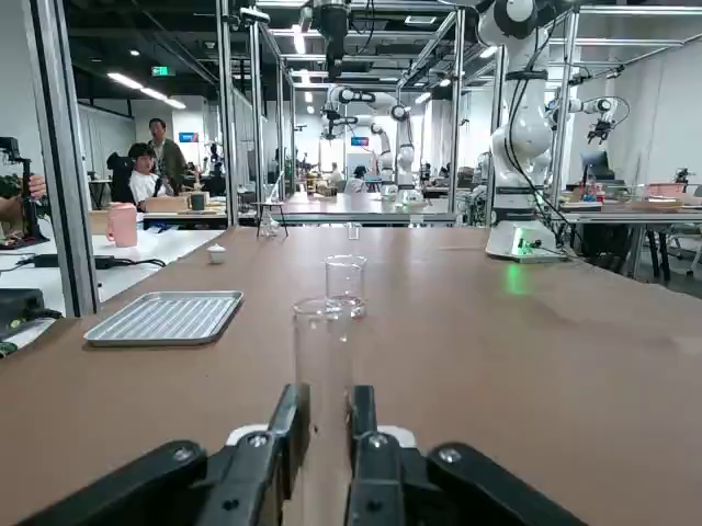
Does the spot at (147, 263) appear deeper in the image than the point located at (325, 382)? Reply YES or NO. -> YES
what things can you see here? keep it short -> clear containers, a metal tray, a pink container, robot arms, metal frames, people
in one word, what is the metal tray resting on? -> table
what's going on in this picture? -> a black gripper holds a clear cylindrical container over a brown table, with a metal tray nearby and robot arms and people in the background.
